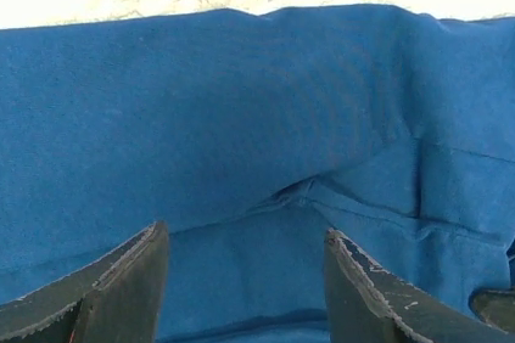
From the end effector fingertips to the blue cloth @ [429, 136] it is 145 millimeters.
